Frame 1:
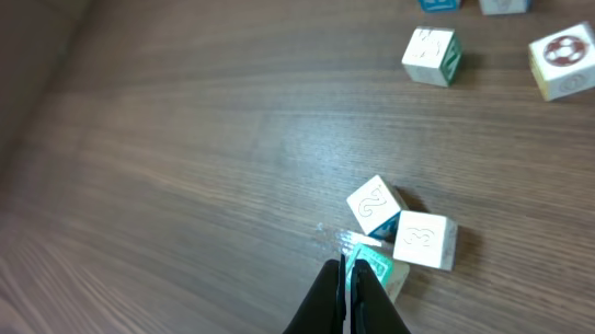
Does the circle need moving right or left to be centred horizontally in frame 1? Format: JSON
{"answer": "left"}

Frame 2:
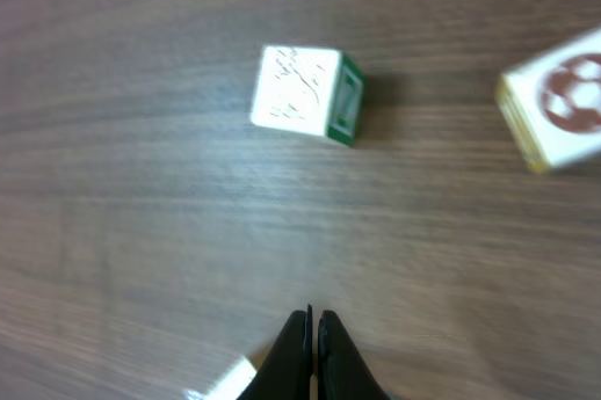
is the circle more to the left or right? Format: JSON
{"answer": "right"}

